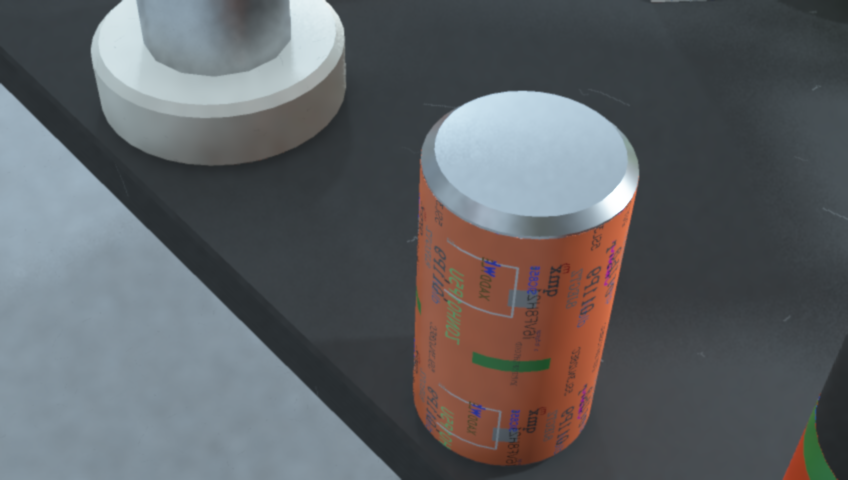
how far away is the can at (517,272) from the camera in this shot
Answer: In camera coordinates, the can at (517,272) has a depth of 33.7 centimeters.
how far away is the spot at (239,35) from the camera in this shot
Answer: In camera coordinates, the spot at (239,35) has a depth of 50.1 centimeters.
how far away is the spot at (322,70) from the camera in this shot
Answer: In camera coordinates, the spot at (322,70) has a depth of 52.0 centimeters.
